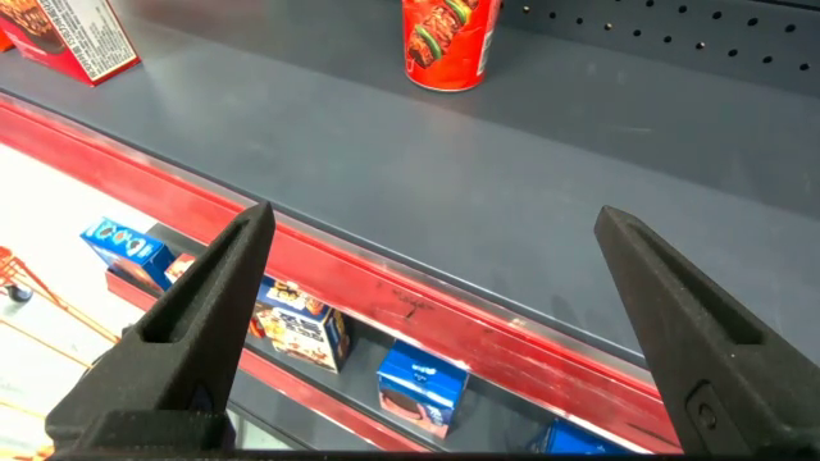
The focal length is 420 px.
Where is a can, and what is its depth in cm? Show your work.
Position in the image: (449, 24)
Endpoints: (405, 45), (490, 45)
Size in the image = 490 - 405 = 85 px
Physical size ≈ 6.3 cm
Depth = focal length * physical size / size in the image = 420 * 6.3 / 85 = 31.1 cm
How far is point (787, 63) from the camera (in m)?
0.322
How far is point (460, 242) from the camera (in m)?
0.240
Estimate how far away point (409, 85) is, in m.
0.336
